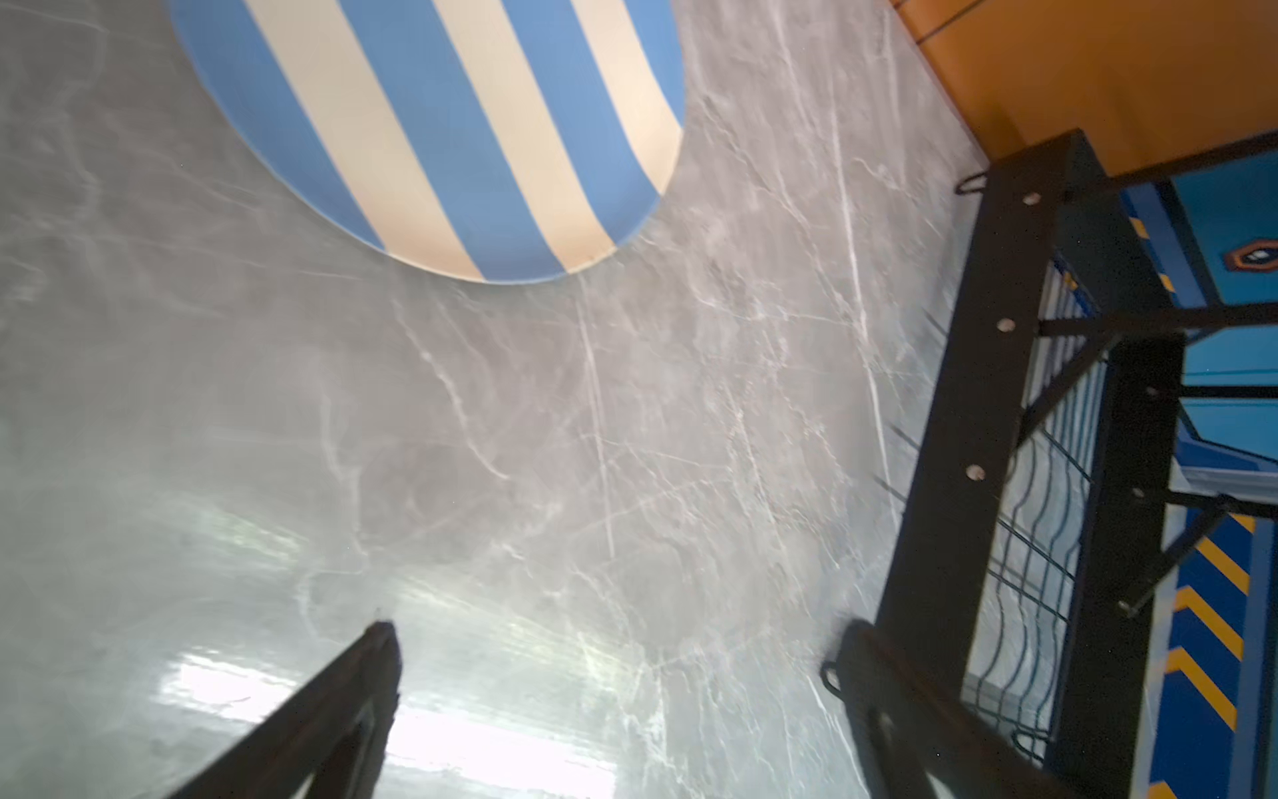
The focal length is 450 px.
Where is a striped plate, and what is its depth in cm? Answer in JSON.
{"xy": [476, 128], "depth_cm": 19.1}
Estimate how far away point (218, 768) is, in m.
0.059
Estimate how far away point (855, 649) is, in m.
0.092
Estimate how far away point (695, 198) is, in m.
0.247
